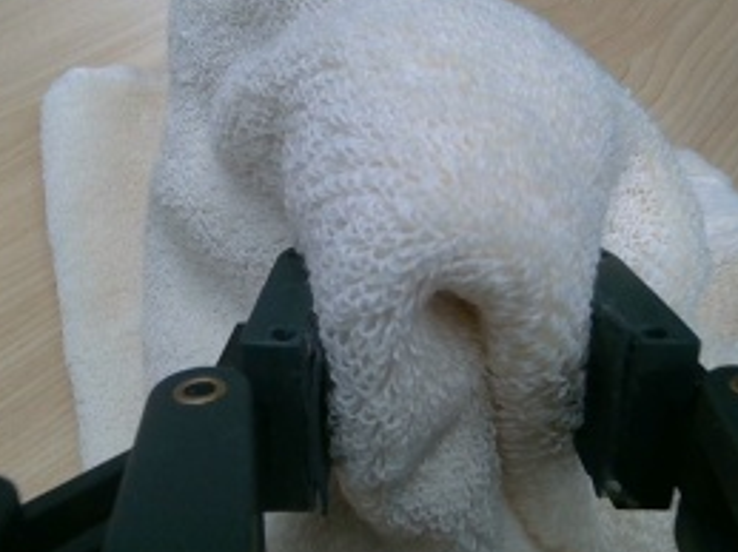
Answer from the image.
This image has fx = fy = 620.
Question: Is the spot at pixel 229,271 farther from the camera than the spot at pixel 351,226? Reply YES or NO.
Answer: YES.

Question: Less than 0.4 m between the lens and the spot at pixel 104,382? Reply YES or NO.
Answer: YES.

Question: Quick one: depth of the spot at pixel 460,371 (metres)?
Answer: 0.084

